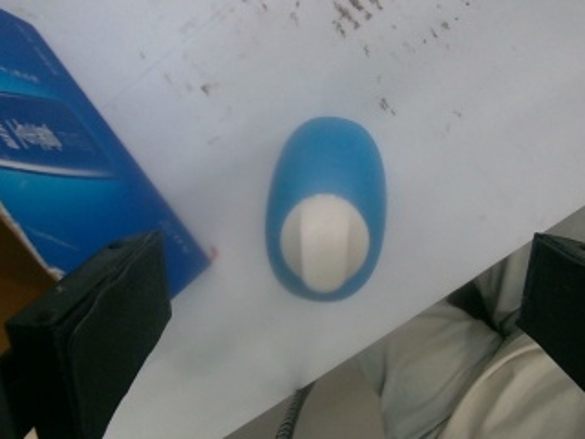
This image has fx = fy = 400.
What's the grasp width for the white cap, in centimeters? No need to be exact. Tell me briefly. Maybe 3 centimetres.
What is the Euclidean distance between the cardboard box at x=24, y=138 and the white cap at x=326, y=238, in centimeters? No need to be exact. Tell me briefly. Estimated: 19 centimetres.
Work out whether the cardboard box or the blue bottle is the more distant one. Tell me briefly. Looks like the cardboard box.
